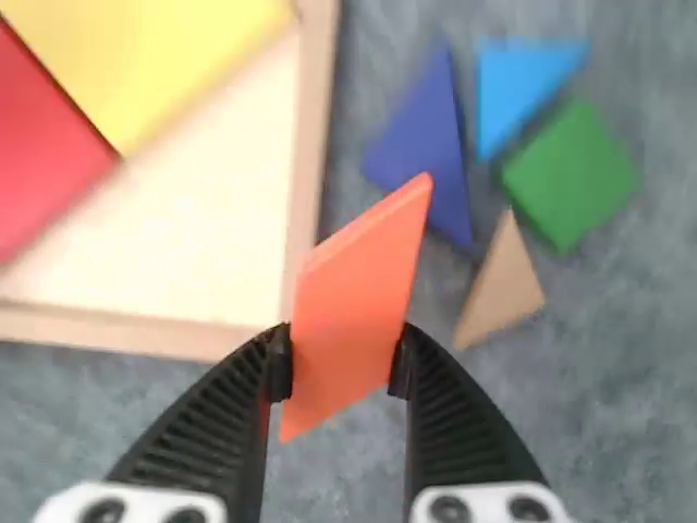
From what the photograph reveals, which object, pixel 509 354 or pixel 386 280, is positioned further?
pixel 509 354

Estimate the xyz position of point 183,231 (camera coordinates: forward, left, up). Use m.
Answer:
(0.166, 0.054, 0.008)

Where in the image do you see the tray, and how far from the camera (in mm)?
(313, 132), 156 mm

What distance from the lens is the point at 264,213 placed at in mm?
165

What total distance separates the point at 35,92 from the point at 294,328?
11.1 cm

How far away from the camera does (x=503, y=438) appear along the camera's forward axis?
8.9 centimetres

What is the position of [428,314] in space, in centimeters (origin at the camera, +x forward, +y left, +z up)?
(17.7, -3.1, -2.1)

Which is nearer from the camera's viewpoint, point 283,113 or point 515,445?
point 515,445

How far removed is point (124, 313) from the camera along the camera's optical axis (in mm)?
169

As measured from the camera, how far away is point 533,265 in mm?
175

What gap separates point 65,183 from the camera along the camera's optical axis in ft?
0.503

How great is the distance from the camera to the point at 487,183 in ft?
0.560

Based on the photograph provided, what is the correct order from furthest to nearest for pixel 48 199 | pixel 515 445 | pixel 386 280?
pixel 48 199
pixel 386 280
pixel 515 445

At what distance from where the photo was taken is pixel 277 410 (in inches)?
7.14

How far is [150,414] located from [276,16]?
141mm

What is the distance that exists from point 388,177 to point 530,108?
49 mm

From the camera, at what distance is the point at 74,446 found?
179 millimetres

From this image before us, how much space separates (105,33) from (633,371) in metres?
0.211
